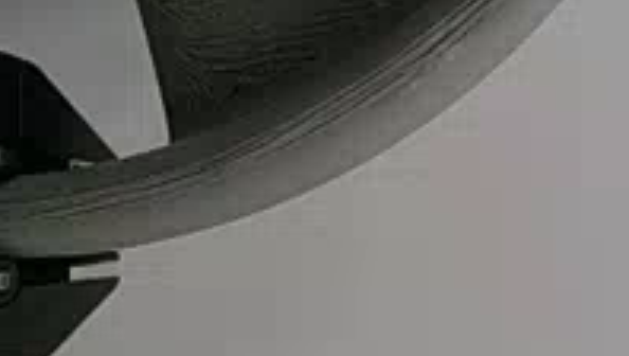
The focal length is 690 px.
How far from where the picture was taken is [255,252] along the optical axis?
0.289 metres

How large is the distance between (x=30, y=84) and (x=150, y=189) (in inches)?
1.38

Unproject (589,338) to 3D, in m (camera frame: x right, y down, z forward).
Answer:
(0.115, 0.067, 0.272)

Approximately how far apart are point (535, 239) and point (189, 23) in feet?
0.634

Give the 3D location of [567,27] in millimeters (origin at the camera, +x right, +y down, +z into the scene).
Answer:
(109, -65, 289)

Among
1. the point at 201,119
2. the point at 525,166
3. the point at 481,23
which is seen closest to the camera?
the point at 481,23

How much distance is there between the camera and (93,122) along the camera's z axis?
0.301m

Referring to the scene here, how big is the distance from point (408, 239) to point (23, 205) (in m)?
0.188

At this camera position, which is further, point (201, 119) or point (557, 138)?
point (557, 138)

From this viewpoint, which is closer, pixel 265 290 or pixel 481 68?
pixel 481 68

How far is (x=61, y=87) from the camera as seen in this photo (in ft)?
0.996

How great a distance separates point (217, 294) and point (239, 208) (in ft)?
0.589

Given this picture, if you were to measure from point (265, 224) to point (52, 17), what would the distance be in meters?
0.126

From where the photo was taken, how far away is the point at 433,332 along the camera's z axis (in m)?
0.278

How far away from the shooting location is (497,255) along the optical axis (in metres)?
0.280

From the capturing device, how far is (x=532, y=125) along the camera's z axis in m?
0.285

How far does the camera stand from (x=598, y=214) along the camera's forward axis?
278mm

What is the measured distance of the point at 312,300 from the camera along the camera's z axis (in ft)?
0.933

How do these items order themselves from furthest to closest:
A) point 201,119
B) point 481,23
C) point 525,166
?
point 525,166 → point 201,119 → point 481,23

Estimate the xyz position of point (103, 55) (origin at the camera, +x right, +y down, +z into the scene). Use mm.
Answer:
(-87, -51, 304)

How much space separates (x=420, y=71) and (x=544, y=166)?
0.196 metres

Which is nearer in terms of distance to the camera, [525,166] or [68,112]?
[68,112]

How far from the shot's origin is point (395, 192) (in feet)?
0.941
